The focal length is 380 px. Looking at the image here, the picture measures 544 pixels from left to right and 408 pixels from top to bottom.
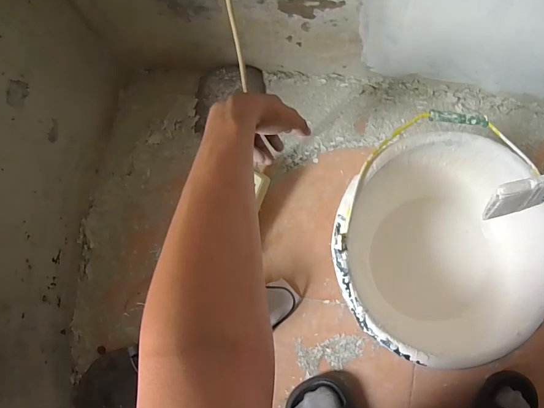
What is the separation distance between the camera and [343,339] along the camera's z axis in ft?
1.901

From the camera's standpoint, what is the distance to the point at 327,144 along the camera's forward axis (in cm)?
66.7

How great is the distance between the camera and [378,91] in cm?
66.8

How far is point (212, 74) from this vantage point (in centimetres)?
71.6

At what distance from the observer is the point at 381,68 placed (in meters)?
0.637

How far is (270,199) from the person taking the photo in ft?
2.180

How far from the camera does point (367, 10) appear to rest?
1.630 ft

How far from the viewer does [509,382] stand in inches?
18.58

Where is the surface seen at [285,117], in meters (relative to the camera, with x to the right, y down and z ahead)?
(0.012, -0.095, 0.413)

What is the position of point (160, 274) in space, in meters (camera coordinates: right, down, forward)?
(-0.064, 0.037, 0.202)

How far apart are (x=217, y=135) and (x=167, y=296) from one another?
0.539 ft

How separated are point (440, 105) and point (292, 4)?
0.338 metres

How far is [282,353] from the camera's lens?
1.968ft

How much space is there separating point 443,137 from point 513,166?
0.100m

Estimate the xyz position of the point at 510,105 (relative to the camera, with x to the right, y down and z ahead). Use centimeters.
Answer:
(45.3, -20.7, 61.4)

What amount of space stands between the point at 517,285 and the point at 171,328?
46.5cm
